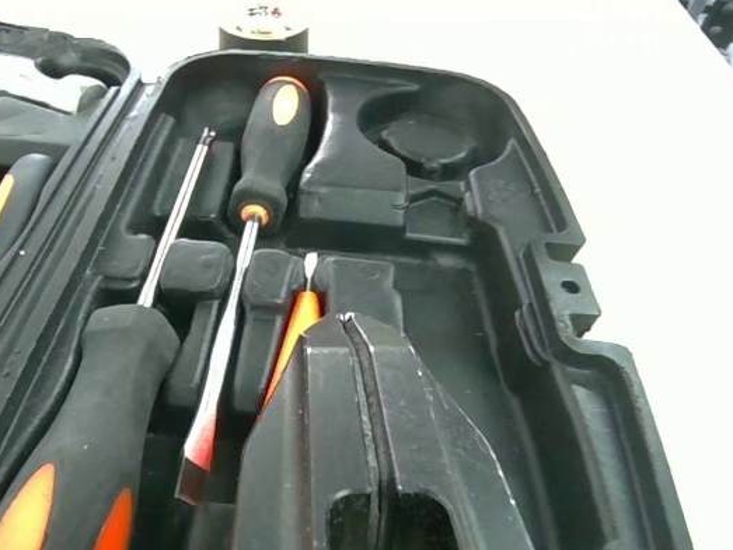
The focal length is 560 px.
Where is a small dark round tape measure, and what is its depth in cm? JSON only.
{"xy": [264, 28], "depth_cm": 27.5}
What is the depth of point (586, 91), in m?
0.277
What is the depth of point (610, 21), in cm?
34.1
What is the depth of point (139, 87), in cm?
20.7
